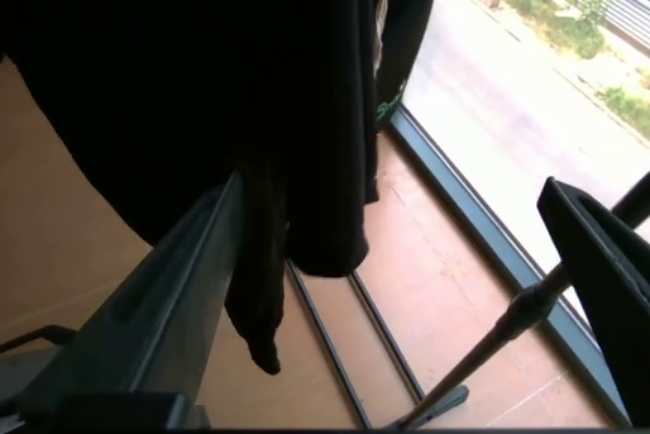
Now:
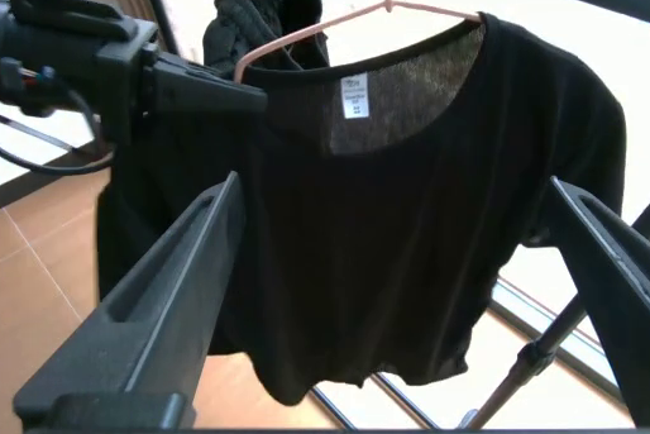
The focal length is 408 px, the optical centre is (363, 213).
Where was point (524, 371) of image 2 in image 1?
[512, 321]
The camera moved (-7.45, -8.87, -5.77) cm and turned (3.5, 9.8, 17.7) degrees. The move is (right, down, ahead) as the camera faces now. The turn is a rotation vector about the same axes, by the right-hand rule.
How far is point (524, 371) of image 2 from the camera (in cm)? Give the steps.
Same point in image 1: (512, 321)
Lens distortion: small
Without the rotation = (512, 321) rotated by (-3.5, -9.8, -17.7) degrees = (467, 303)
Disparity in y = 303 - 371 = -68 px
Pixels from centre = 303 - 213 = 90 px
Depth = (focal length · move down - pixels from centre · move ahead) / disparity = (408 · (-8.87) - 90 · (-5.77)) / (-68) = (-3618.96 - (-519.3)) / (-68) = -3099.66 / (-68) = 45.6 cm
